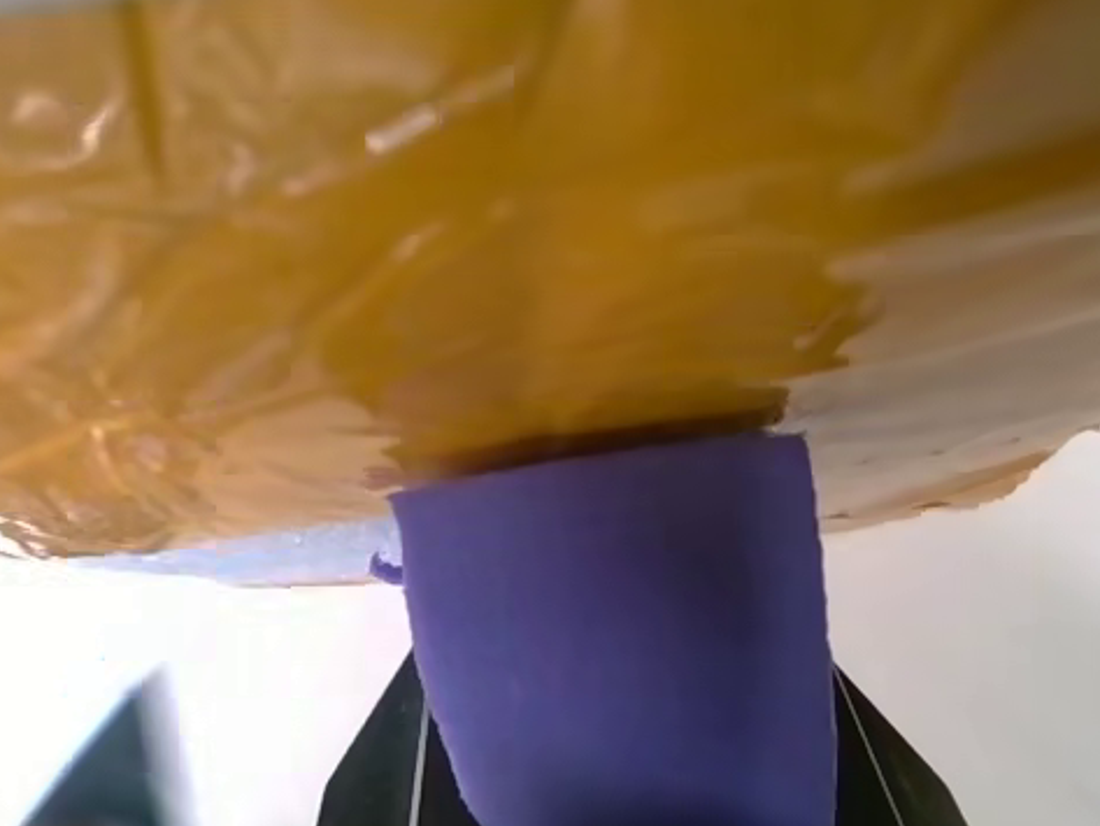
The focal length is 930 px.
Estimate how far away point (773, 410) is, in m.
0.059
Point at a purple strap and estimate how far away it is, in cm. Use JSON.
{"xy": [619, 606], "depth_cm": 5.7}
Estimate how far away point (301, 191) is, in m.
0.042
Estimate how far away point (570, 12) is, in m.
0.035
